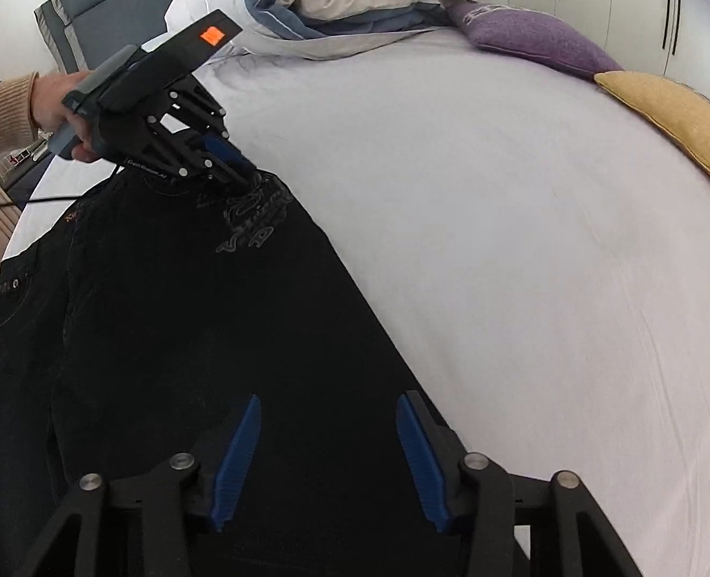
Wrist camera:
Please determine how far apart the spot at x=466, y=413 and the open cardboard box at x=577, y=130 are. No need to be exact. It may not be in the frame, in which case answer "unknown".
unknown
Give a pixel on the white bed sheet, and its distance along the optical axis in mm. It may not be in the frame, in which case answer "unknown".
x=513, y=261, 183 mm
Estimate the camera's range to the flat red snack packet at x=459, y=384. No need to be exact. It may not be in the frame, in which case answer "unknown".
unknown
